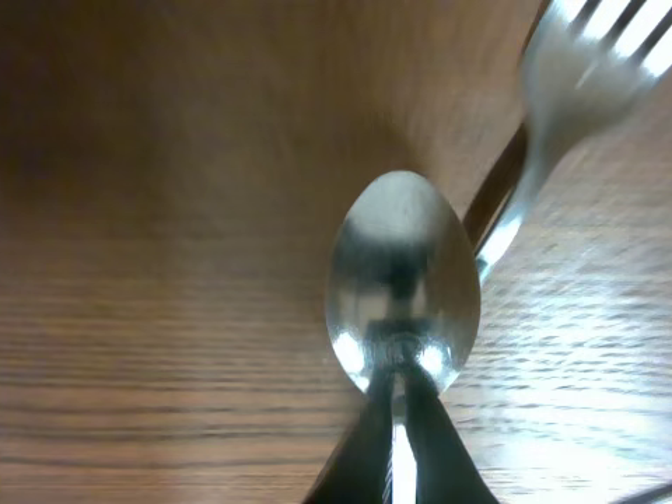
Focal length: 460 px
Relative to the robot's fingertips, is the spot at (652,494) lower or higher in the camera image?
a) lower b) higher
a) lower

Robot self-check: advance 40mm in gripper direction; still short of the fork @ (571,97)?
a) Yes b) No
b) No

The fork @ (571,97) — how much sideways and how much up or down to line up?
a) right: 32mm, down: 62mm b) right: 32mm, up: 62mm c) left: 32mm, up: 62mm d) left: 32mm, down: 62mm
b) right: 32mm, up: 62mm

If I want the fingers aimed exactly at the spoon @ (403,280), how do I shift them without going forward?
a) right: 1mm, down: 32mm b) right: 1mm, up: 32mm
b) right: 1mm, up: 32mm

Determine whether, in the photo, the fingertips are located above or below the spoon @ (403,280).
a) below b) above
a) below

